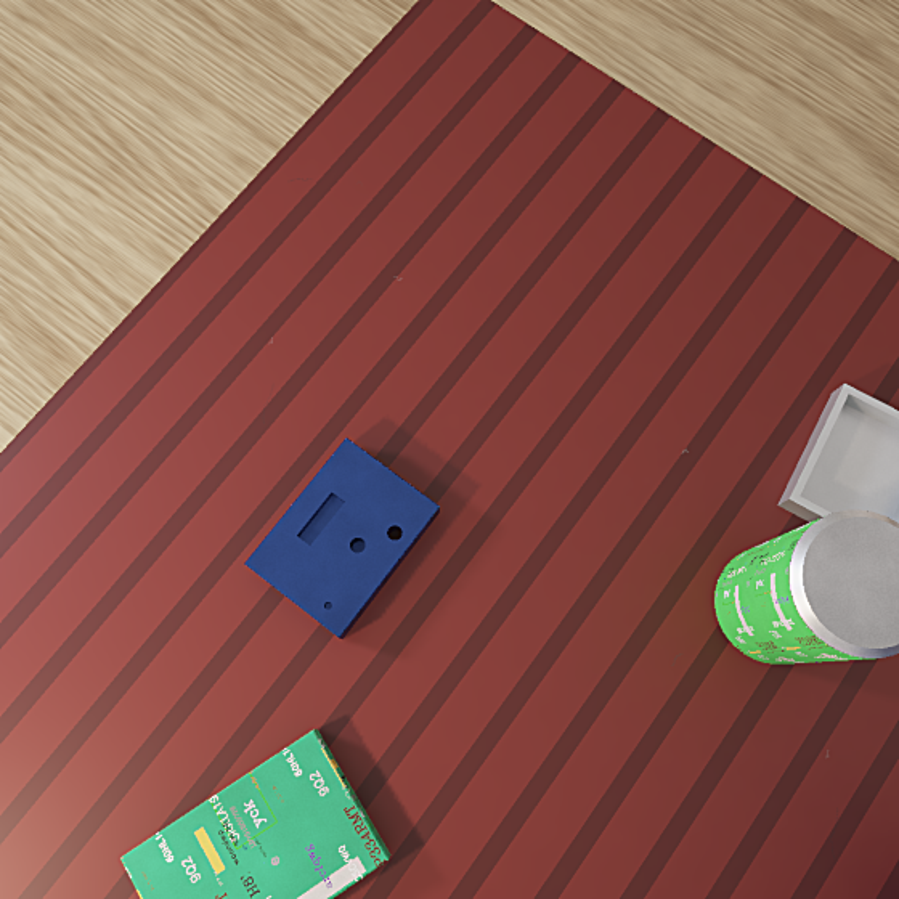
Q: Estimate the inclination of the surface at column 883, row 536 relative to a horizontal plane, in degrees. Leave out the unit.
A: 0
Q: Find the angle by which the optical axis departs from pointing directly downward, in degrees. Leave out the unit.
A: 15
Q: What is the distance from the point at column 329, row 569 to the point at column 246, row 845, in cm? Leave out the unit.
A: 14.8
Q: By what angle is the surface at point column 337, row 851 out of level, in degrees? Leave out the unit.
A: 0
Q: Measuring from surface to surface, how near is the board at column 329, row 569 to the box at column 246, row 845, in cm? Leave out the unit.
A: 5.0
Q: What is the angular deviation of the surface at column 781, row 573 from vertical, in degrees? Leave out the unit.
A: 0
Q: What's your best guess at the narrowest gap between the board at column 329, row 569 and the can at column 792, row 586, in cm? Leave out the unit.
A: 16.4
